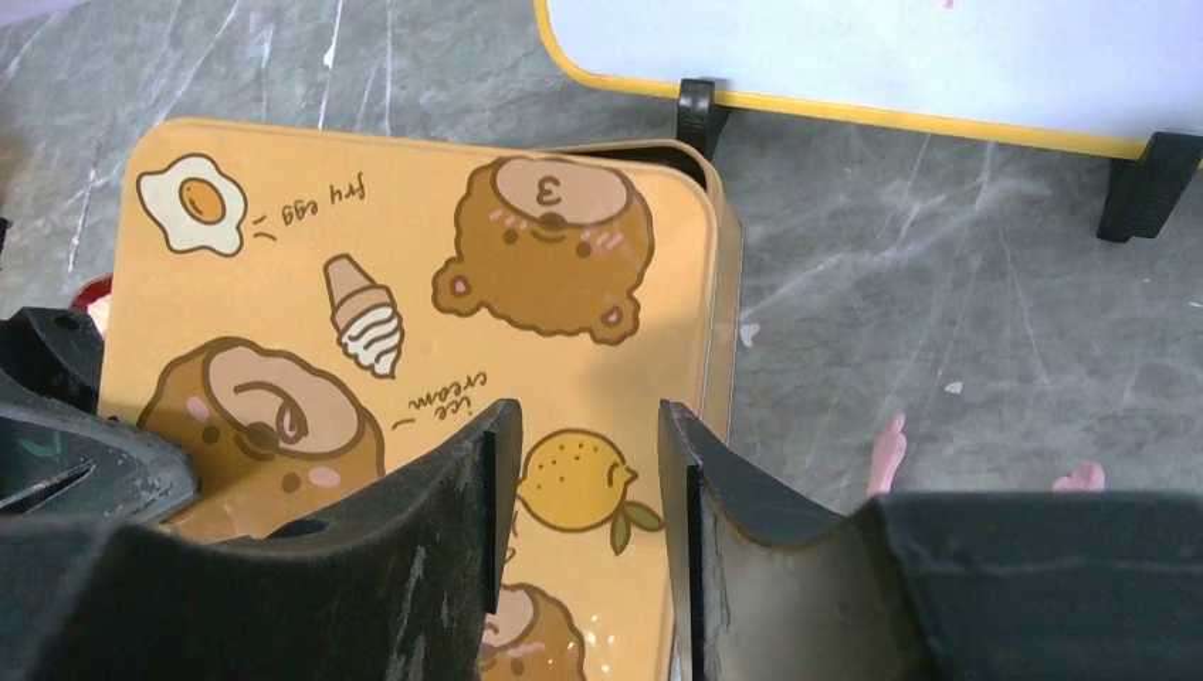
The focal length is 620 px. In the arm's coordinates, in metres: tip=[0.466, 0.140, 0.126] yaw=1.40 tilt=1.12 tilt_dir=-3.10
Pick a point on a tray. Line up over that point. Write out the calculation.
Tray: pixel (369, 283)
Going straight down, the gripper lands at: (625, 422)
Gap right in the image ≈ -0.070 m
Gap up in the image ≈ 0.041 m
Image right, in the arm's axes = (cos(yaw), sin(yaw)) = (cos(1.40), sin(1.40)) = (0.170, 0.985)
Image up, in the arm's axes = (-sin(yaw), cos(yaw)) = (-0.985, 0.170)
Move = gap right × image right + gap up × image up = -0.070 × (0.170, 0.985) + 0.041 × (-0.985, 0.170) = (-0.052, -0.062) m
Goal = tip + move = (0.466, 0.140) + (-0.052, -0.062) = (0.414, 0.078) m
Distance to move = √((-0.052)² + (-0.062)²) = 0.081 m
Already lined up (within 0.02 m)? 0.081 ≥ 0.02, so no
